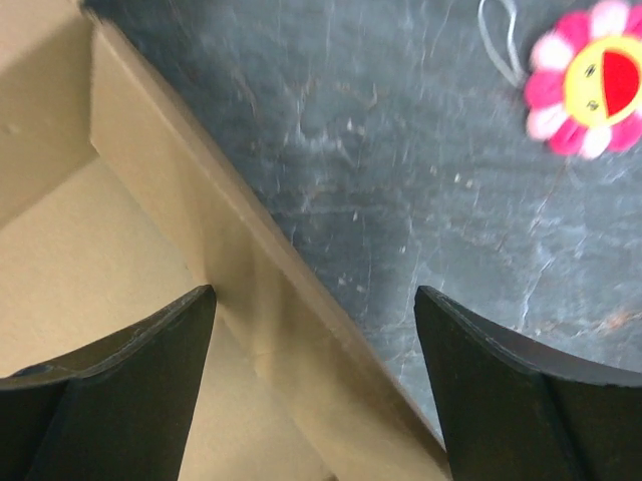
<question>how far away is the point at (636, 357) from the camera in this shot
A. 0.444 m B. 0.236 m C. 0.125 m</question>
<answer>B.</answer>
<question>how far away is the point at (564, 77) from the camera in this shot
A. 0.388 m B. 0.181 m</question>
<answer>B.</answer>
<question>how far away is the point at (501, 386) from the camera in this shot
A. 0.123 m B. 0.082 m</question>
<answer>B.</answer>
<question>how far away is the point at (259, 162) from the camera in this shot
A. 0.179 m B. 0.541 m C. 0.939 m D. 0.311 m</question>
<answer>A.</answer>
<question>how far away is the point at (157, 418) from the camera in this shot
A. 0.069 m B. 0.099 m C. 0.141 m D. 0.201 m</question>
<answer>B.</answer>
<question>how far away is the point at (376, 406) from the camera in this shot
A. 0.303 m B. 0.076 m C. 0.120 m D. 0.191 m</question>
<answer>C.</answer>
